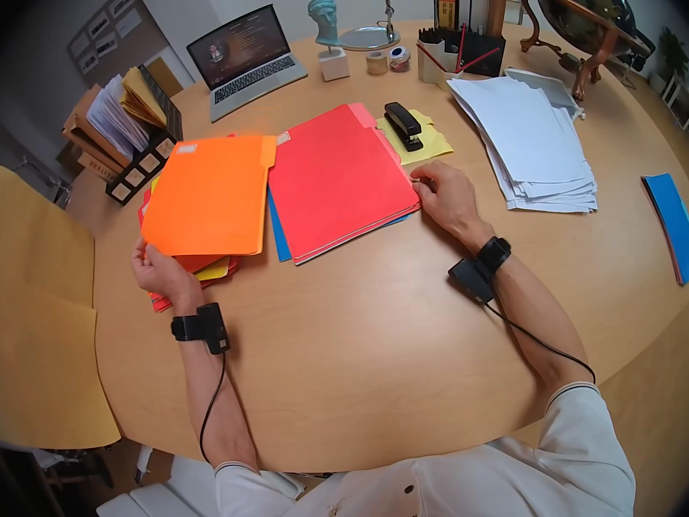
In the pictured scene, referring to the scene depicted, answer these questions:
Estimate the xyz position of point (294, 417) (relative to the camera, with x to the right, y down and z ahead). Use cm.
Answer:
(-7.6, 23.8, 34.2)

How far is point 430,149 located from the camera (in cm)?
45.2

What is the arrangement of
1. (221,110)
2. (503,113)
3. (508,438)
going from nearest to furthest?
(508,438) < (503,113) < (221,110)

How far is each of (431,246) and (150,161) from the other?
731 mm

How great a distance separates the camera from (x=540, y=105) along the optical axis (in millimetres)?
416

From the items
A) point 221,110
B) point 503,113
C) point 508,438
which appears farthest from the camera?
point 221,110

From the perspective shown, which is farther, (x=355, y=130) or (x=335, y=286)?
(x=355, y=130)

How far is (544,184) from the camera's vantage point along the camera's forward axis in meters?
0.364

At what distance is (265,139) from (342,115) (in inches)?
6.71

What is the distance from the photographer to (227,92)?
64.6cm

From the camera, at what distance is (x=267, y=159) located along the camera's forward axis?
1.581 feet

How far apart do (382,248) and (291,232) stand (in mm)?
149

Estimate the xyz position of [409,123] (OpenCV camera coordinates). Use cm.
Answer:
(11.7, -24.2, 42.5)

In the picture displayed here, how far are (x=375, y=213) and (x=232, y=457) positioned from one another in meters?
0.432

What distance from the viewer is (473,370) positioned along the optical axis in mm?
317

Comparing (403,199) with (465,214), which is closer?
(465,214)

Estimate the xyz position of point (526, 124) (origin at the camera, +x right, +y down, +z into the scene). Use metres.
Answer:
(0.375, -0.279, 0.401)

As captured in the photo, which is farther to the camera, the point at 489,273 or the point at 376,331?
the point at 376,331

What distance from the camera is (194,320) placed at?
1.080 ft

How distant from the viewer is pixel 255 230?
1.337 ft

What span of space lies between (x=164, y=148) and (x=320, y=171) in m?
0.471

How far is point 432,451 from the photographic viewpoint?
285mm

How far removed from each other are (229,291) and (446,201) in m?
0.380
